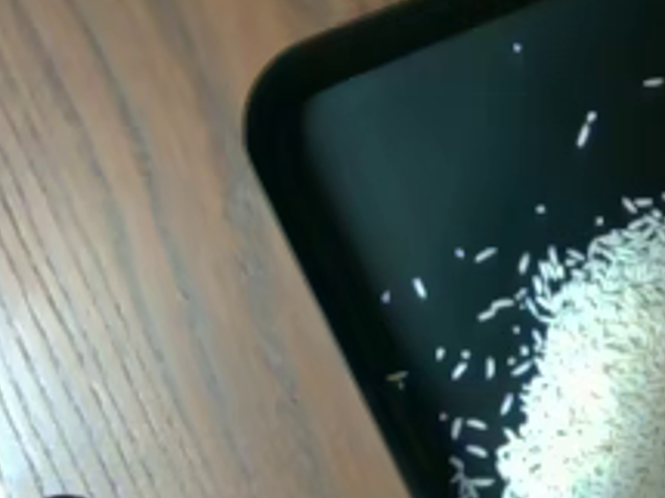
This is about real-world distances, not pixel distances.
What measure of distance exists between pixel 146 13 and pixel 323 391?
12.2 centimetres

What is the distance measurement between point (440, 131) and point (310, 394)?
0.089 metres

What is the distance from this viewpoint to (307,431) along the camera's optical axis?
31.2 cm

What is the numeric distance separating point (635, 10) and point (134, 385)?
192 mm

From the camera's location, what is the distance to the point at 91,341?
30.8 cm

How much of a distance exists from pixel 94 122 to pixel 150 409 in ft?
0.276

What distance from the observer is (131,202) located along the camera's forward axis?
0.307 meters

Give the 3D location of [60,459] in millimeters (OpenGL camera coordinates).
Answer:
(-74, -59, -309)

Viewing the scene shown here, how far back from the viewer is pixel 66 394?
0.308m

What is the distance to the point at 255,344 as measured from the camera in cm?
31.1

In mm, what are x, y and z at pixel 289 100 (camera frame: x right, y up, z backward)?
(-12, 44, -304)

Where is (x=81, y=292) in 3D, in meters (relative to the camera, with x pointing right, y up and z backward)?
(-0.069, -0.012, -0.308)

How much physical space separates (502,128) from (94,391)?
14.2 cm

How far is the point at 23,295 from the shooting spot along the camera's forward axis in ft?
1.007

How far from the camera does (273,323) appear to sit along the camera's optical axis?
1.019 feet

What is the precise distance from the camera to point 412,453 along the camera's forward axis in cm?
31.4

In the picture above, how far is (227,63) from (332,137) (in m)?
0.037

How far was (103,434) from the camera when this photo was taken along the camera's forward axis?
1.015 feet
